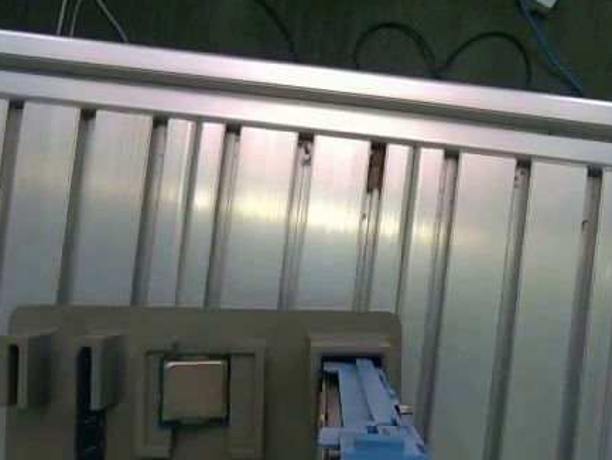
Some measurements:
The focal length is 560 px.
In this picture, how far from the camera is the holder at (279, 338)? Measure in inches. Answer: 11.4 in
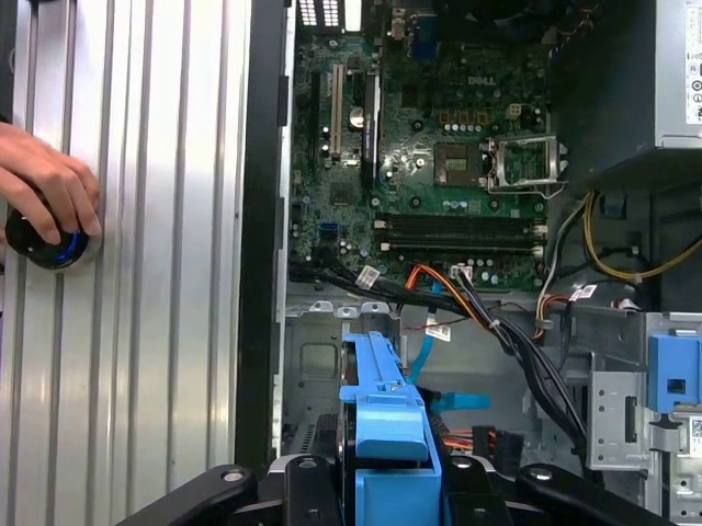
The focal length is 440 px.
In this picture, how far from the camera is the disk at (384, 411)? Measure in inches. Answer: 4.5 in
